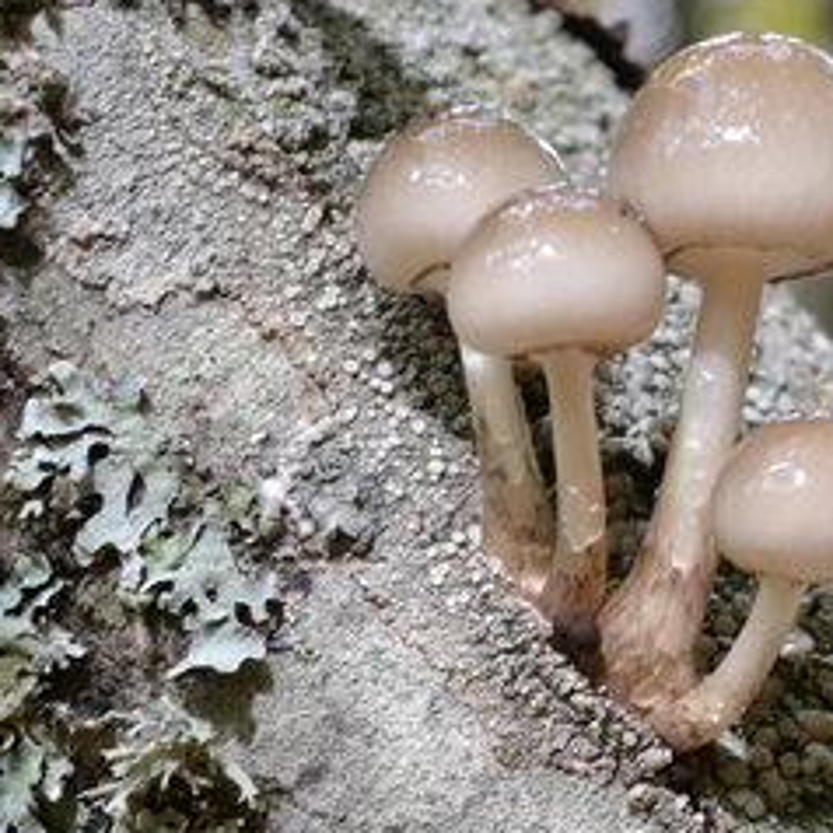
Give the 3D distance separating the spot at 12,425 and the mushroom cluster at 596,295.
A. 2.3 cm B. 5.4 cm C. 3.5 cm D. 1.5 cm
B
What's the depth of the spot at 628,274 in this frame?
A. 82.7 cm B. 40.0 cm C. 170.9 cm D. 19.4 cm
D
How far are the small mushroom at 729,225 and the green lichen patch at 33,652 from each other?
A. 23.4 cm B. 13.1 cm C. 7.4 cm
C
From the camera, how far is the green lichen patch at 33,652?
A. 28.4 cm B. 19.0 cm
B
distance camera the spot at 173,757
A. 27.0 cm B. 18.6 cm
B
